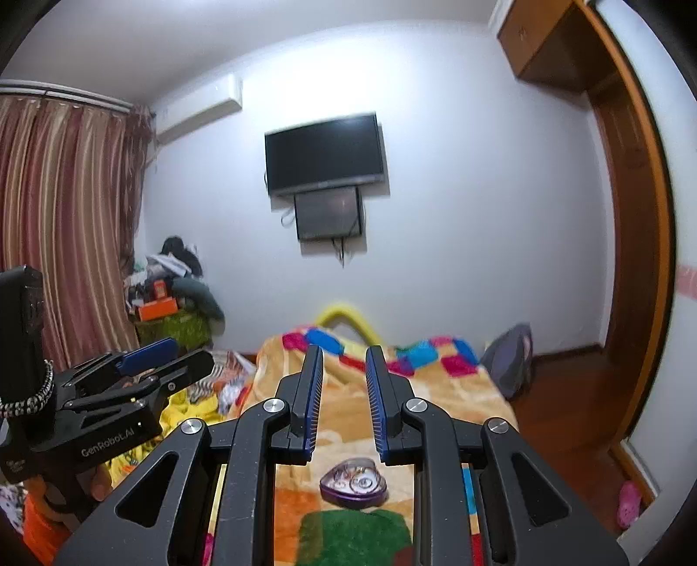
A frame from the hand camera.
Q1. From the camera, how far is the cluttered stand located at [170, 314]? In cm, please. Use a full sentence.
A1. From where the picture was taken, the cluttered stand located at [170, 314] is about 149.9 centimeters away.

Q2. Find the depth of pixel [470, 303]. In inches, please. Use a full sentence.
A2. The camera sees pixel [470, 303] at a depth of 60.3 inches.

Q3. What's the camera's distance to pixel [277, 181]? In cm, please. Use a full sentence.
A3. Pixel [277, 181] sits 154.8 centimeters from the camera.

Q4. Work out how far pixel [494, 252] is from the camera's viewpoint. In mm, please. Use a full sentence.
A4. The camera sees pixel [494, 252] at a depth of 1439 millimeters.

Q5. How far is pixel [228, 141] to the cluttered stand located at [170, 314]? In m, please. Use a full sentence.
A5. The estimated distance from the cluttered stand located at [170, 314] to pixel [228, 141] is 1.275 meters.

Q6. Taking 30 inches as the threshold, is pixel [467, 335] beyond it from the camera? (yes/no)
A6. Yes

